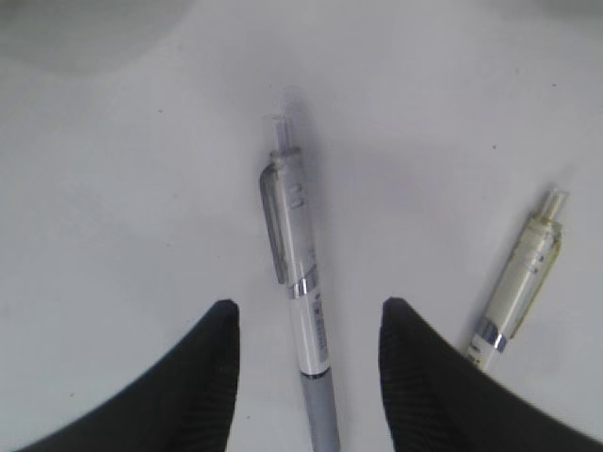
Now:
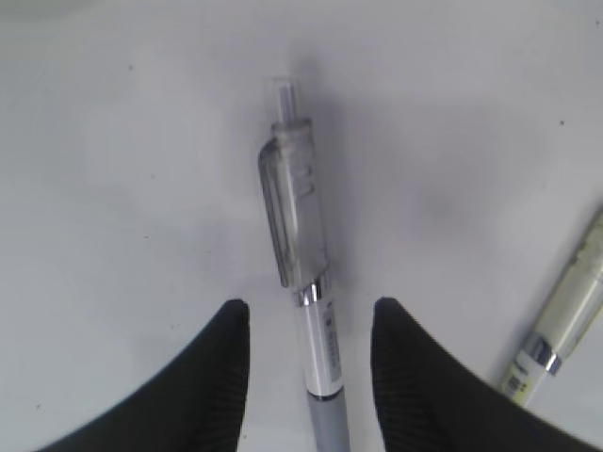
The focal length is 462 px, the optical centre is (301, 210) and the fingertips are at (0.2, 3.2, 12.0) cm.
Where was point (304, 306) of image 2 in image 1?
[297, 298]
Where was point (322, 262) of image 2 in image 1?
[311, 261]
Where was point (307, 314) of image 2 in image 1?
[299, 305]
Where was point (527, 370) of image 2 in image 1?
[479, 349]
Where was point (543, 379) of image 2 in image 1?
[492, 356]
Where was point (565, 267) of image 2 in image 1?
[506, 262]
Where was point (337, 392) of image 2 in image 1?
[325, 371]
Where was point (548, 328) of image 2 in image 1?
[495, 313]
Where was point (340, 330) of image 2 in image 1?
[327, 318]
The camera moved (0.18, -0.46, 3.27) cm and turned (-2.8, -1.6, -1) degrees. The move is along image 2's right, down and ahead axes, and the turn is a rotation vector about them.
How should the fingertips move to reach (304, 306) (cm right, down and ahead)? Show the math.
In image 1: (297, 298)
Lens distortion: small
With the camera's turn undone = (297, 298) rotated by (2.8, 1.6, 1) degrees = (309, 275)
Parallax in y = 275 - 306 = -31 px
Pixels from centre = 275 - 210 = 65 px
Depth = (focal length · move down - pixels from centre · move ahead) / parallax = (462 · (-0.46) - 65 · 3.27) / (-31) = (-212.52 - 212.55) / (-31) = -425.07 / (-31) = 13.7 cm
Right of the camera = (x - centre x) · depth / focal length = (304 - 301) · 13.7 / 462 = 0.1 cm
Down from the camera = (y - centre y) · depth / focal length = (306 - 210) · 13.7 / 462 = 2.8 cm
From the fingertips = (right, down, depth) - fingertips = (0.1, 2.8, 13.7) - (0.2, 3.2, 12.0) = (-0.1, -0.4, 1.7) cm
Would closing now pinch that exact spot? no
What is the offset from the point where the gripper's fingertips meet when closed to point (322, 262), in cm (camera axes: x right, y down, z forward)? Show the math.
In image 1: (311, 261)
Lens distortion: small
With the camera's turn undone = (311, 261) rotated by (2.8, 1.6, 1) degrees = (323, 239)
Parallax in y = 239 - 262 = -23 px
Pixels from centre = 239 - 210 = 29 px
Depth = (focal length · move down - pixels from centre · move ahead) / parallax = (462 · (-0.46) - 29 · 3.27) / (-23) = (-212.52 - 94.83) / (-23) = -307.35 / (-23) = 13.4 cm
Right of the camera = (x - centre x) · depth / focal length = (322 - 301) · 13.4 / 462 = 0.6 cm
Down from the camera = (y - centre y) · depth / focal length = (262 - 210) · 13.4 / 462 = 1.5 cm
From the fingertips = (right, down, depth) - fingertips = (0.6, 1.5, 13.4) - (0.2, 3.2, 12.0) = (0.4, -1.7, 1.4) cm
Would closing now pinch that exact spot? no
